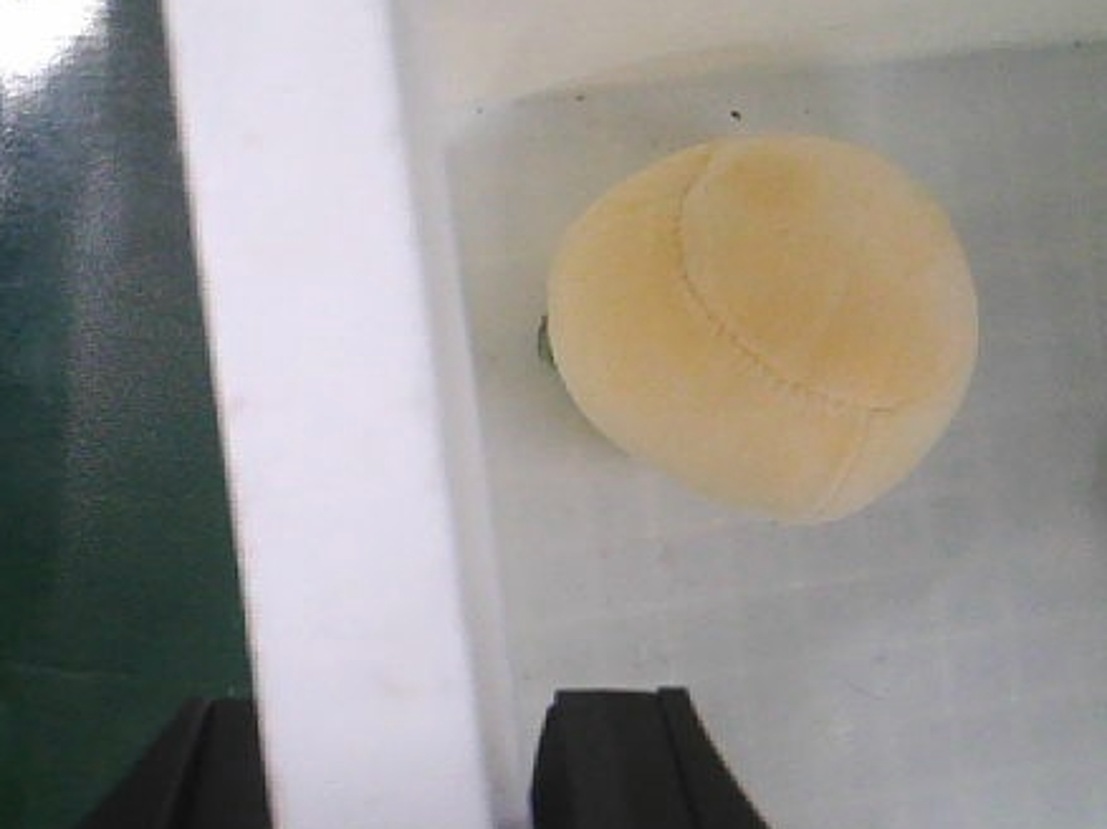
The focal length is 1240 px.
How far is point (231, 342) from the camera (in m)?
0.091
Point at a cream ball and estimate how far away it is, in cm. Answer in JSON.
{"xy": [769, 319], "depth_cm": 23.3}
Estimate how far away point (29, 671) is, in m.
0.295
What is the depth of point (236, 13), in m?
0.092
